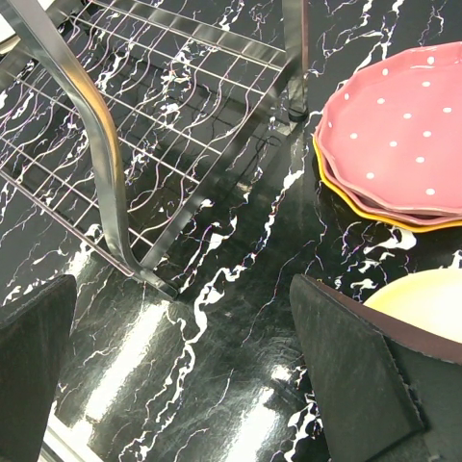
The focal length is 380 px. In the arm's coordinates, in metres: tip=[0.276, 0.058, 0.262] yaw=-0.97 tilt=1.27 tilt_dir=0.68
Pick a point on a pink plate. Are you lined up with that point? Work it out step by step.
Pink plate: at (404, 140)
Spot straight below the gripper: (249, 347)
Error right in the image ~ 0.165 m
Error up in the image ~ 0.178 m
Image right, in the arm's axes = (cos(yaw), sin(yaw)) = (cos(-0.97), sin(-0.97)) = (0.565, -0.825)
Image up, in the arm's axes = (-sin(yaw), cos(yaw)) = (0.825, 0.565)
Move = error right * image right + error up * image up = 0.165 * (0.565, -0.825) + 0.178 * (0.825, 0.565) = (0.240, -0.036) m
Target = tip + move = (0.276, 0.058) + (0.240, -0.036) = (0.516, 0.022) m
Distance to move = sqrt(0.240**2 + (-0.036)**2) = 0.243 m
Lined up (within 0.02 m)? 0.243 >= 0.02, so no
